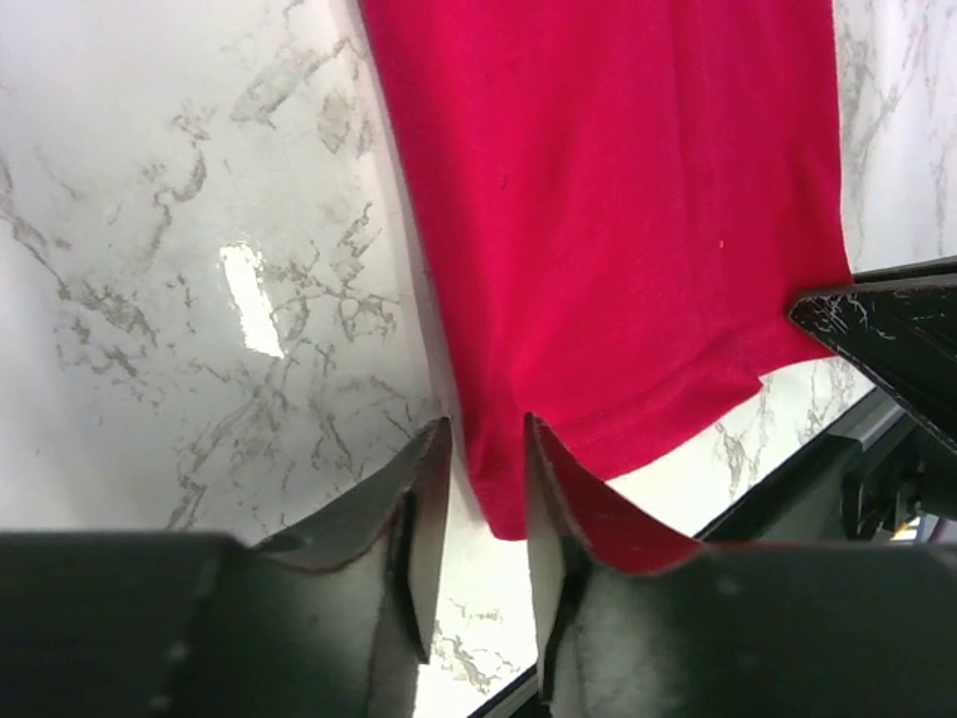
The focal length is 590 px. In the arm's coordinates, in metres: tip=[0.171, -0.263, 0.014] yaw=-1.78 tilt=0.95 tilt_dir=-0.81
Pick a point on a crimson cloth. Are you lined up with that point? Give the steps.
Crimson cloth: pixel (622, 163)
Where the gripper would land if lowered straight down: (474, 432)
Offset right in the image: about 0.055 m
Offset up in the image: about 0.073 m
Image right, in the arm's axes = (cos(yaw), sin(yaw)) = (cos(-1.78), sin(-1.78)) = (-0.208, -0.978)
Image up, in the arm's axes = (-sin(yaw), cos(yaw)) = (0.978, -0.208)
Move = offset right * image right + offset up * image up = 0.055 * (-0.208, -0.978) + 0.073 * (0.978, -0.208) = (0.060, -0.069) m
Goal = tip + move = (0.171, -0.263) + (0.060, -0.069) = (0.231, -0.332) m
Length of the move = sqrt(0.060^2 + (-0.069)^2) = 0.091 m
Lined up (within 0.02 m)? 0.091 >= 0.02, so no
